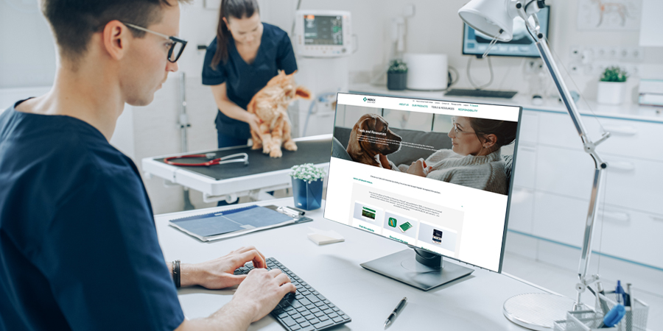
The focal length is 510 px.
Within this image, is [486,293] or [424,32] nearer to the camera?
[486,293]

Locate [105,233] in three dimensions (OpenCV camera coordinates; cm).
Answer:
(-32, 10, 71)

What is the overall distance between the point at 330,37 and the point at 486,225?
2.47 meters

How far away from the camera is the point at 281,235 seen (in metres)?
1.50

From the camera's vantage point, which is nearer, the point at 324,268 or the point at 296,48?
the point at 324,268

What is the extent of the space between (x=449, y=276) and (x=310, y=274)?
1.10 ft

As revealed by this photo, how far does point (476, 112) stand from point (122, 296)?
77cm

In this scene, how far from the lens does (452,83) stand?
13.7 ft

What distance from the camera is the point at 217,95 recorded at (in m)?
2.76

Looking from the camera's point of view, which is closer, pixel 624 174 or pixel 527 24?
pixel 527 24

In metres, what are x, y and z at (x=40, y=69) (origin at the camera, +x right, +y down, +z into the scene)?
(-1.68, -0.55, 2.91)

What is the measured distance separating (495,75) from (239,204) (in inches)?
108

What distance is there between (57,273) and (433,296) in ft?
2.47

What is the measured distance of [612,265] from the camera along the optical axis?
2.99 metres

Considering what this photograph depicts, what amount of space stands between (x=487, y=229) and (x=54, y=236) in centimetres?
81

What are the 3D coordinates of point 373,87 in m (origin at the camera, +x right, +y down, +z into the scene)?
(0.35, -0.65, 4.25)

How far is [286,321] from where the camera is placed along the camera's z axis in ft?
3.27

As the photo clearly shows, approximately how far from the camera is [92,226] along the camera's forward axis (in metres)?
0.70

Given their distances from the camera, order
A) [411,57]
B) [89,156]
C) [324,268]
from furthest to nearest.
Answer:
1. [411,57]
2. [324,268]
3. [89,156]

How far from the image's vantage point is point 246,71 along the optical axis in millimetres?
2717

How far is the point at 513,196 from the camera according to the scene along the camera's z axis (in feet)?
10.9

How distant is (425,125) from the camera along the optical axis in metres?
1.18

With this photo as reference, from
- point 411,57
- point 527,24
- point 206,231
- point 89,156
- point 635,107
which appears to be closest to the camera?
point 89,156
